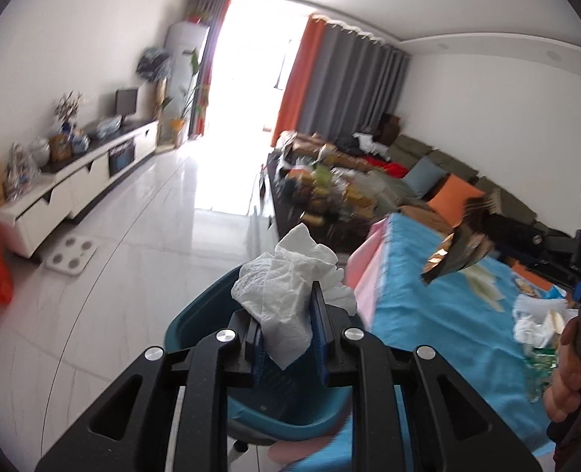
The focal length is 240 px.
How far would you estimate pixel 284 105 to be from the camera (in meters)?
3.337

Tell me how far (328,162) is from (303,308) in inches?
74.21

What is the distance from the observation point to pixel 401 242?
1.240 feet

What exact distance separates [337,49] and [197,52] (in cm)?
214.7

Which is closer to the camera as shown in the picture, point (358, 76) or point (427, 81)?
point (427, 81)

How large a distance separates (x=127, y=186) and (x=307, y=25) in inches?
133.73

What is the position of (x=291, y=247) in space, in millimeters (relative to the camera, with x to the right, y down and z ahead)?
(1, 7, 143)

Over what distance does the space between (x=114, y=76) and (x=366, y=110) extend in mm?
3707

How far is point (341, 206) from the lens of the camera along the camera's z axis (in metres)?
1.126

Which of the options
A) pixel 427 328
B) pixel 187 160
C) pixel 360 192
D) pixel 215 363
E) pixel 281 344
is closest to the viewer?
pixel 215 363

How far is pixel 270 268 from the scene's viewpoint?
0.123 m

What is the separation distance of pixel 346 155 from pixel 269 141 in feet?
5.293

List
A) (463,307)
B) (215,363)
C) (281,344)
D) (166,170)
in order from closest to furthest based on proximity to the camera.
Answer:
1. (215,363)
2. (281,344)
3. (463,307)
4. (166,170)

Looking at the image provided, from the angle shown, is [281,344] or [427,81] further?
[427,81]

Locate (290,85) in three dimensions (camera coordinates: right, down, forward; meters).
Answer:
(0.004, -2.341, 3.161)

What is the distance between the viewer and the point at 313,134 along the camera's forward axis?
3534mm

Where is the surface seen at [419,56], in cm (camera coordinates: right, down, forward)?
(218.3, -296.7, 265.9)

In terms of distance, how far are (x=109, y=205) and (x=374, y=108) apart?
398.2 cm

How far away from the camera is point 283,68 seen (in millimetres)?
3128

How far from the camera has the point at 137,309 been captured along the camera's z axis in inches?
33.66

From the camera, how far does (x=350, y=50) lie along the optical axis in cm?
284.7

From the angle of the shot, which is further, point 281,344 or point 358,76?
point 358,76

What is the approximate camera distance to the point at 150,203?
62.17 inches
